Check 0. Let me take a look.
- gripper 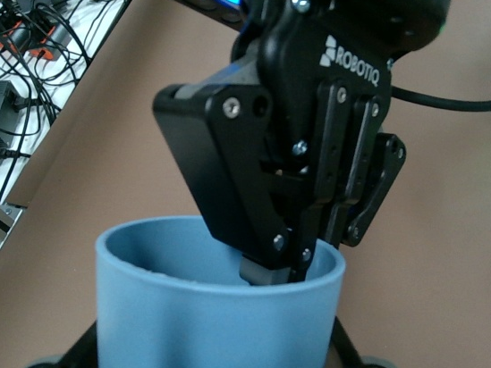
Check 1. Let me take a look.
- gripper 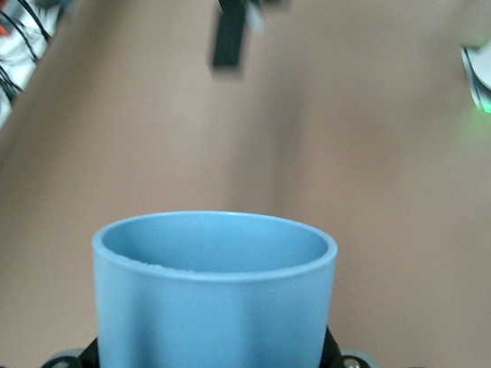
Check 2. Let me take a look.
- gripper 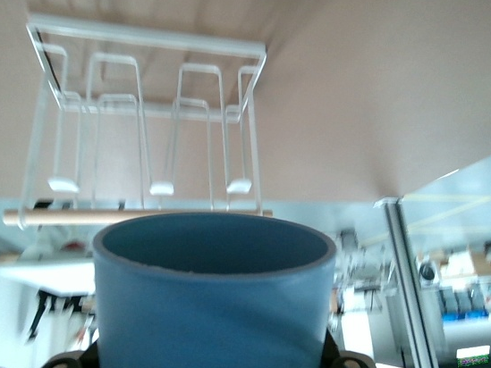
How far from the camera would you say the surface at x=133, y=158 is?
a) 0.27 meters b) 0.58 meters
b) 0.58 meters
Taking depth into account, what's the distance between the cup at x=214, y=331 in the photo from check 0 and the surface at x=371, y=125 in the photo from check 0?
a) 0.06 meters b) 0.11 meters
b) 0.11 meters
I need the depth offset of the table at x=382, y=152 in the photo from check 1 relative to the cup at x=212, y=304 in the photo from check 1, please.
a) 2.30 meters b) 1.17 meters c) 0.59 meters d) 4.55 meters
c) 0.59 meters
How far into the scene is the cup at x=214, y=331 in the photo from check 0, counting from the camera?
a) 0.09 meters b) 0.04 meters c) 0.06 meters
a) 0.09 meters
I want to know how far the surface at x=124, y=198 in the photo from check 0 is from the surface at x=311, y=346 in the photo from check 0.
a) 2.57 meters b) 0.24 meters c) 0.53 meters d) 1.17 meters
c) 0.53 meters
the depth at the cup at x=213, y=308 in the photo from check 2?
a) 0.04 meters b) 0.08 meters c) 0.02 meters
b) 0.08 meters
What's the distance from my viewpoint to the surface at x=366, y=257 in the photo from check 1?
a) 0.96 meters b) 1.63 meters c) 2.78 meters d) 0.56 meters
d) 0.56 meters
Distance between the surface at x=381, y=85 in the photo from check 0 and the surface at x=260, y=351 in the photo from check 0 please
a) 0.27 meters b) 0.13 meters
b) 0.13 meters
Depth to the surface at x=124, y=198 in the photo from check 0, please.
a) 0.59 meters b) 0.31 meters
a) 0.59 meters
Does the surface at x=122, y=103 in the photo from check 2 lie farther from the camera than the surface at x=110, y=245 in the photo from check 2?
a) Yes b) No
a) Yes
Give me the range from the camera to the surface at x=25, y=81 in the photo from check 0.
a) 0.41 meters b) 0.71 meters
b) 0.71 meters
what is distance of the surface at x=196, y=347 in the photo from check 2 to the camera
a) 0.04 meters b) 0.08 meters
b) 0.08 meters
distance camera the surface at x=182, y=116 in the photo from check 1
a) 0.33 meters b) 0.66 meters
b) 0.66 meters
